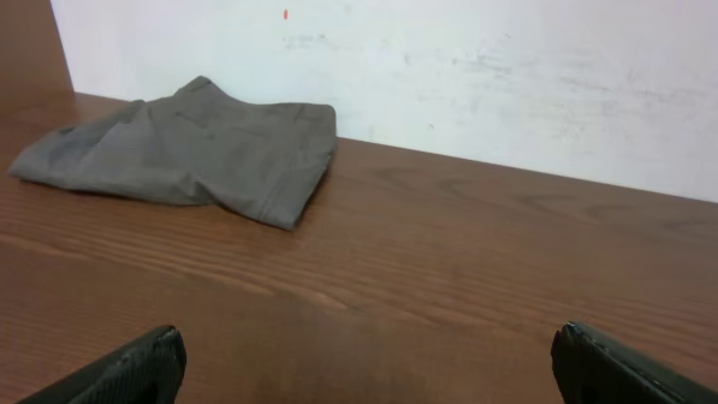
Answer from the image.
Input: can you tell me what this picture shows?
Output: a piece of grey cloth lies on a brown wood-grain surface in front of a scuffed white wall, with two dark gripper fingers poking in at the bottom corners.
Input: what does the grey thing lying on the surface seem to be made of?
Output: it seems to be made of fabric.
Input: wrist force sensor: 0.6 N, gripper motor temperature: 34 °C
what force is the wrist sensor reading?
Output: the wrist force sensor reads 0.6 N.
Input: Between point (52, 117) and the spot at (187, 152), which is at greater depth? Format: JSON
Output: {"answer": "point (52, 117)"}
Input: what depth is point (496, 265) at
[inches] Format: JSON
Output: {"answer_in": 15.5}
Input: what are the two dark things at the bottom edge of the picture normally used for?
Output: they look like gripper fingers, which are used for grabbing and holding things.
